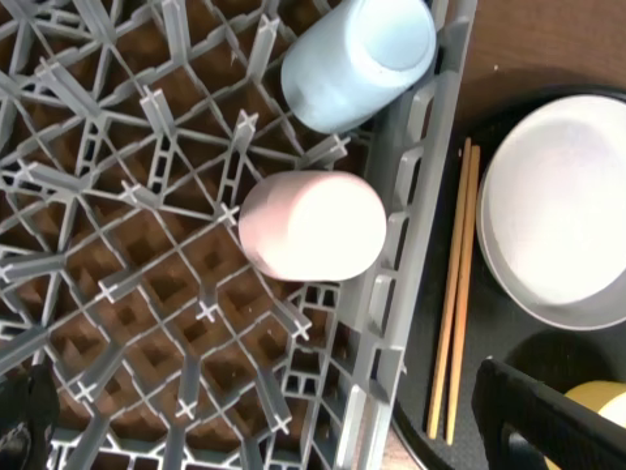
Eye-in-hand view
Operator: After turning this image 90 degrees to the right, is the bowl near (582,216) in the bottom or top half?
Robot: Bottom.
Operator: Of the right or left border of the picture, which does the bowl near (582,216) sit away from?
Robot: Left.
